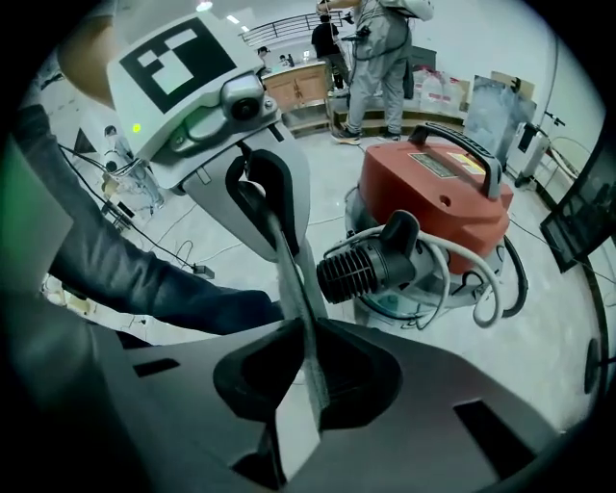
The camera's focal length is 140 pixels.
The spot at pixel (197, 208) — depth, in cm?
It's about 112.9 cm away.
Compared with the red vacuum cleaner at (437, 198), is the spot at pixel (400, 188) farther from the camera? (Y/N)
Y
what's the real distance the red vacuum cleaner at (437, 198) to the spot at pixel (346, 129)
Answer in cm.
Approximately 143.8 cm.
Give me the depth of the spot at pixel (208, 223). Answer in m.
Close to 0.948 m.
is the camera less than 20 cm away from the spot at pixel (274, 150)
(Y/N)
Y
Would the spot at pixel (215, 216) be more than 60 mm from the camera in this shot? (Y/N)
Y
